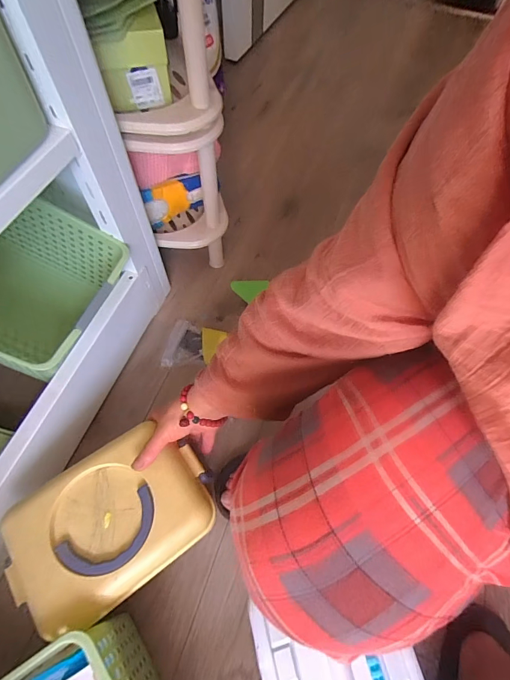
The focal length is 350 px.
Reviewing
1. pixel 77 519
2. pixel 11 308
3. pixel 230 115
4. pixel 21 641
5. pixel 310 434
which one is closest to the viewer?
pixel 310 434

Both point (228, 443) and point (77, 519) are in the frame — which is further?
point (228, 443)

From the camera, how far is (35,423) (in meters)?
0.495

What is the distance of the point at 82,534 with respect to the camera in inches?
16.08

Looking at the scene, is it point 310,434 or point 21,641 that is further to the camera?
point 21,641

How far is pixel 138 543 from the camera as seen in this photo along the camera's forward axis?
402 millimetres

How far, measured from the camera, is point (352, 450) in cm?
19.7

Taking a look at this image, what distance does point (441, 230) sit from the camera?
0.465 feet

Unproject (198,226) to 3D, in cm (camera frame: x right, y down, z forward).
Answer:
(-10.6, -21.3, 68.2)

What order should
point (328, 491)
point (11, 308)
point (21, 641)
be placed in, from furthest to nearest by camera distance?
point (11, 308), point (21, 641), point (328, 491)

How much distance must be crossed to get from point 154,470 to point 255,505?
0.884 feet

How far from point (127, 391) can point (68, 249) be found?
0.255m

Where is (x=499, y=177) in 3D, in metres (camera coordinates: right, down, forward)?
(0.083, -0.054, 0.116)

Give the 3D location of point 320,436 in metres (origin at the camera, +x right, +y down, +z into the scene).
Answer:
(0.040, 0.059, 0.212)

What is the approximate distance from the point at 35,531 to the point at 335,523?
1.259 ft

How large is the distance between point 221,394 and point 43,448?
331mm

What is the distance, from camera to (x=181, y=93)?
58.4cm

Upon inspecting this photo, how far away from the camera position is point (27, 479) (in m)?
0.491

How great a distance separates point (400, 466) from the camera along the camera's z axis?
190mm

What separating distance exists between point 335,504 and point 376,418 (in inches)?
2.28

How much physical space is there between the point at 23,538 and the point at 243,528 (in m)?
0.330

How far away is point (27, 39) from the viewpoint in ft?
1.060
